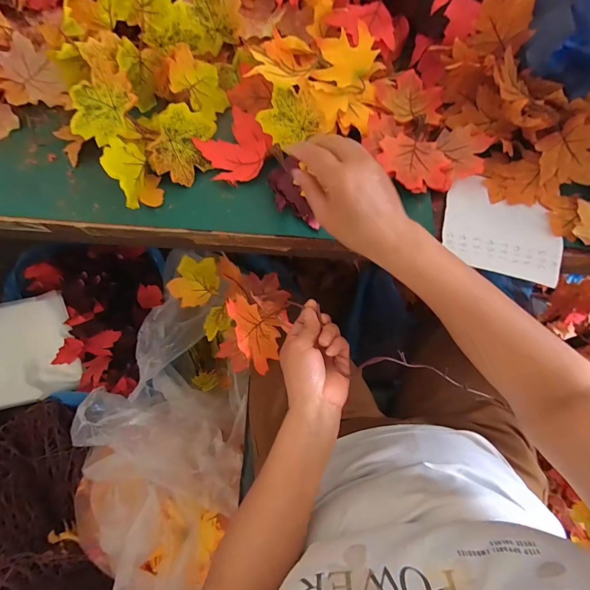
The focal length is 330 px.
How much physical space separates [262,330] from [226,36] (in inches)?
17.53

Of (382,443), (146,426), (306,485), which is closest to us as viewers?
(306,485)

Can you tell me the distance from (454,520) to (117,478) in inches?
24.17

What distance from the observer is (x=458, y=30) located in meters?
0.43

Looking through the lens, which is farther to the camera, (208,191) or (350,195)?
(208,191)

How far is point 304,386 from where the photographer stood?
330 mm

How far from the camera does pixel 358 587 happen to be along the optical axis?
0.23 metres

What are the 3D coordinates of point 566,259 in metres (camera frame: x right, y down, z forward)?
(0.337, -0.044, 0.414)

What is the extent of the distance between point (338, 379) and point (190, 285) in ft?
0.89

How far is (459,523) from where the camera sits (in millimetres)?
280

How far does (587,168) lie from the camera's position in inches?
16.22

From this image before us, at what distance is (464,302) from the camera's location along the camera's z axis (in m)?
0.31

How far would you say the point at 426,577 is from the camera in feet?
0.77

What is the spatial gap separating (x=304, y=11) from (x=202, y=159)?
30.8 cm

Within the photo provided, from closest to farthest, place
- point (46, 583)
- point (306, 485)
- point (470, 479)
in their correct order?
1. point (306, 485)
2. point (470, 479)
3. point (46, 583)

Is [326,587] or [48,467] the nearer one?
[326,587]

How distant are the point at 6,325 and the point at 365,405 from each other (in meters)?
0.84

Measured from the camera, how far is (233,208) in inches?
16.68

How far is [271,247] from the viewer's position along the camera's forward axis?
1.430ft

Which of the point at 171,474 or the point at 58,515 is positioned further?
the point at 58,515

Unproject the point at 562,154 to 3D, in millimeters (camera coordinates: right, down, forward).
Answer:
(332, -175, 413)

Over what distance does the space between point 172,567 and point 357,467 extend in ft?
1.33

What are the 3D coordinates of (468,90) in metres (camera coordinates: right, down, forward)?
(0.236, -0.278, 0.454)
